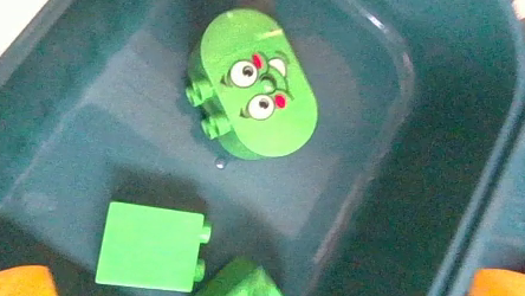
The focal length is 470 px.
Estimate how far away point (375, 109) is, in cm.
24.3
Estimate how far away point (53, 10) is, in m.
0.14
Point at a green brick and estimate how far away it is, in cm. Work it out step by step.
Location: (150, 243)
Opposite edges: (101, 241), (197, 255)
Size in the image = √((197 - 101)² + (255 - 241)²) = 97 px
Real size ≈ 3.8 cm
Distance from the camera = focal length · real size / size in the image = 470 · 3.8 / 97 = 18.4 cm
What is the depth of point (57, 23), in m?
0.14
